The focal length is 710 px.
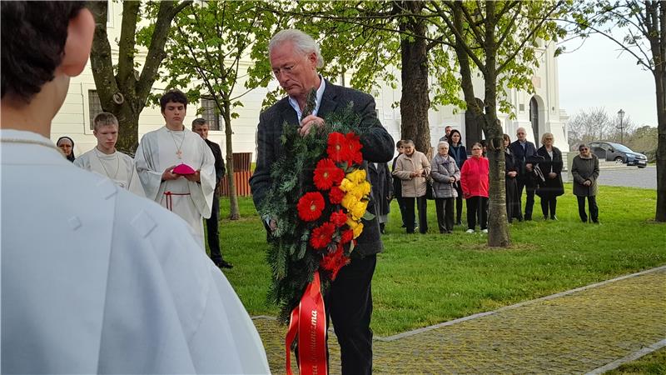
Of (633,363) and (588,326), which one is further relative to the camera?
(588,326)

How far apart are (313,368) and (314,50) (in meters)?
1.91

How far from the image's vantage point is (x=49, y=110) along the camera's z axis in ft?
3.88

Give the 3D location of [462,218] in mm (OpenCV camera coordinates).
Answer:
(3347, 807, 18250)

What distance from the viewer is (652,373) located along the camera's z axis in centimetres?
528

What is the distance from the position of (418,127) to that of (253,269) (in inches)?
355

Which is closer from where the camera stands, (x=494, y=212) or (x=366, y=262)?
(x=366, y=262)

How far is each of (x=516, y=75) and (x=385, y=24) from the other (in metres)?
4.06

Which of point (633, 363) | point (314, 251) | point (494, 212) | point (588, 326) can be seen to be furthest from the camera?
point (494, 212)

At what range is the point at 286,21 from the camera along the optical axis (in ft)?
49.1

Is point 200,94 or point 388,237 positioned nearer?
point 388,237

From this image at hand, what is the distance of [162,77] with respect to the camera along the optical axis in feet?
62.7

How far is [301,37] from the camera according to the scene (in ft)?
13.5

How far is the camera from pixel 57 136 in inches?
1122

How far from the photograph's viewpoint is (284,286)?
429 centimetres

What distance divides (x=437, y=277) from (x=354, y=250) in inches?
239

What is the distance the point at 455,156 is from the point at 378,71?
4588 millimetres

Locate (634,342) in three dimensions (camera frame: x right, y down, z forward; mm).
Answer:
(2675, 1369, 6258)

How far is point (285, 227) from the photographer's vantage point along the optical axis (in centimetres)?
410

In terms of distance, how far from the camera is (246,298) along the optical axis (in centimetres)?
862

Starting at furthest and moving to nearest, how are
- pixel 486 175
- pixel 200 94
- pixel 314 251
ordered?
pixel 200 94 → pixel 486 175 → pixel 314 251

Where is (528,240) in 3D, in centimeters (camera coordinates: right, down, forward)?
(381, 103, 1379)

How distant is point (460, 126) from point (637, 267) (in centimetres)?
3170
